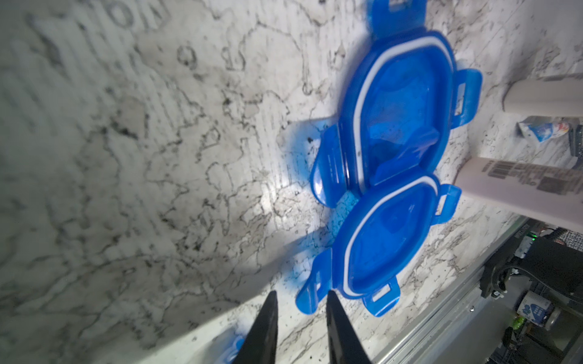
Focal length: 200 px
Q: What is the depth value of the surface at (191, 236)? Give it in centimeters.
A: approximately 7.3 cm
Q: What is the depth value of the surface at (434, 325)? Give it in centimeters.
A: approximately 25.4 cm
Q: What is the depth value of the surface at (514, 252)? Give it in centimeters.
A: approximately 30.9 cm
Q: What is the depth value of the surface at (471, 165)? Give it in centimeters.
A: approximately 16.3 cm
